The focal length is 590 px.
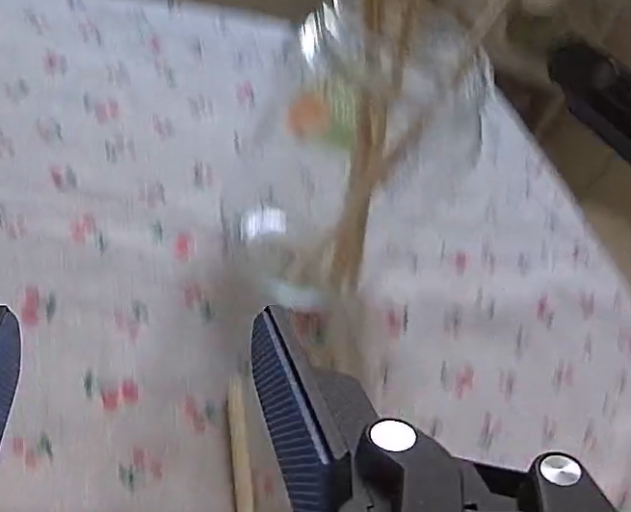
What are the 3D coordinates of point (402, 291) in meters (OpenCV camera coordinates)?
(0.043, 0.018, 0.291)

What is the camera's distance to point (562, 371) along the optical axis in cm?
30.6

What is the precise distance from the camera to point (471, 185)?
0.380m

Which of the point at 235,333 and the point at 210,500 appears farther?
the point at 235,333

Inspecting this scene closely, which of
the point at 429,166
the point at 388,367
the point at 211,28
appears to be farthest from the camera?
the point at 211,28

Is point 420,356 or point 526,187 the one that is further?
point 526,187

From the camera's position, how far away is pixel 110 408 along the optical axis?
18.8 cm

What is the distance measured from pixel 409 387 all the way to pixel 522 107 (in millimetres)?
967

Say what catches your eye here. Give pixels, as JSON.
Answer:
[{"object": "clear glass jar", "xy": [378, 142]}]

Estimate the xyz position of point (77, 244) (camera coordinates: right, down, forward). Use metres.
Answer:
(-0.093, -0.003, 0.221)

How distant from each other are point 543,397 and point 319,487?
0.245m

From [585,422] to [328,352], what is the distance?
0.159 meters

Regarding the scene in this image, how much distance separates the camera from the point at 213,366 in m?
0.219

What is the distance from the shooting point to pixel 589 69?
0.169 m

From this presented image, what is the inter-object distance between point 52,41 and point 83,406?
21.4cm

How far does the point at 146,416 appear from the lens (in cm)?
19.3

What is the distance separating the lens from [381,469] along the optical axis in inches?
3.18

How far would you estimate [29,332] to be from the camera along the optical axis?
189 mm
